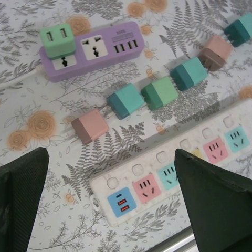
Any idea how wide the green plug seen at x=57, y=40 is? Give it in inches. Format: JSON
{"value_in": 1.6}

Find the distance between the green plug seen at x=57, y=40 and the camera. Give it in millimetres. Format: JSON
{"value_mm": 258}

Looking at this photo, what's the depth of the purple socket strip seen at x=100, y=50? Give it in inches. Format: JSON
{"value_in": 12.2}

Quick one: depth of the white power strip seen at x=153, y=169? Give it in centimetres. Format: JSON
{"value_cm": 30.8}

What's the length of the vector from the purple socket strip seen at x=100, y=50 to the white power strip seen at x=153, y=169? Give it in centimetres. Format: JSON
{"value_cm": 19.7}

